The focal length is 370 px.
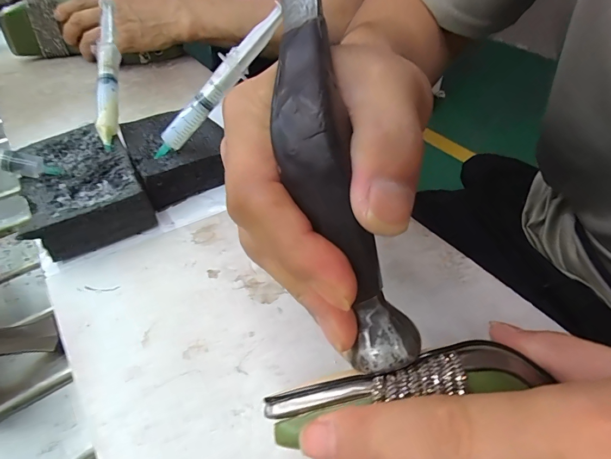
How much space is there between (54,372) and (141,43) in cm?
42.7

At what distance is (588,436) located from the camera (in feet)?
0.32

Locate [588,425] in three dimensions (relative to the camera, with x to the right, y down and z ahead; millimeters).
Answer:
(76, 52, 100)

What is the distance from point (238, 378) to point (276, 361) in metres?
0.02

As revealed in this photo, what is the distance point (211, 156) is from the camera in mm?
306

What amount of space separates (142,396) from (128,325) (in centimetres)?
4.9

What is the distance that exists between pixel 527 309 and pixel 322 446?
18.4 cm

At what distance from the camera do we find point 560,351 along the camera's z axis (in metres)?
0.15

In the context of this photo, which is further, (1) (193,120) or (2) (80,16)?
(2) (80,16)

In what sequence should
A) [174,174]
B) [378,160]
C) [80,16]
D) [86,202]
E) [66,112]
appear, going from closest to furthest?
[378,160], [86,202], [174,174], [66,112], [80,16]

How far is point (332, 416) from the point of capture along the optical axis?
4.86 inches

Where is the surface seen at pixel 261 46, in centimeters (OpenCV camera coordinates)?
(-3.3, -13.6, 27.7)

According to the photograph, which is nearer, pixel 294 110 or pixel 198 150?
pixel 294 110

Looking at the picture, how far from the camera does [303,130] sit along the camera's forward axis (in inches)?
4.64

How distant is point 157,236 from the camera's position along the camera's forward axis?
0.933 ft

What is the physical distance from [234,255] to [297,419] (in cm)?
15.2

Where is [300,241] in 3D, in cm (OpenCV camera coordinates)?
(-0.2, 0.4, 12.0)

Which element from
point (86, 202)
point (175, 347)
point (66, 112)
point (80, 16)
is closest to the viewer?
point (175, 347)

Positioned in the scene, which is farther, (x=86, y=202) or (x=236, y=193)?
(x=86, y=202)

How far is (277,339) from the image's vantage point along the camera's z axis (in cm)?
22.4

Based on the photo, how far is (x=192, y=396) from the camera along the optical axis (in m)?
0.20

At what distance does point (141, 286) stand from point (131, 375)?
0.06 metres

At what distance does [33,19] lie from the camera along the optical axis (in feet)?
1.63
